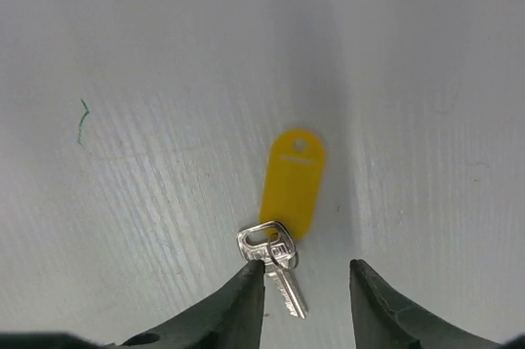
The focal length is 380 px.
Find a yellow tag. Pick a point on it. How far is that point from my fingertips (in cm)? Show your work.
Where the fingertips would meet: at (307, 266), depth ≈ 14.9 cm
Yellow tag: at (296, 158), depth ≈ 15.5 cm
Forward = object depth - fingertip depth = 15.5 - 14.9 = 0.6 cm
Right of the fingertips ≈ -0.5 cm
Down from the fingertips ≈ -4.3 cm
Straight-line distance = √(forward² + right² + down²) = √(0.6² + (-0.5)² + (-4.3)²) = 4.4 cm
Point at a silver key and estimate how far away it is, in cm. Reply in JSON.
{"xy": [278, 253], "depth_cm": 16.9}
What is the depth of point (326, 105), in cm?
14.9
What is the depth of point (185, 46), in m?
0.137
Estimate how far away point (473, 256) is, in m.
0.179
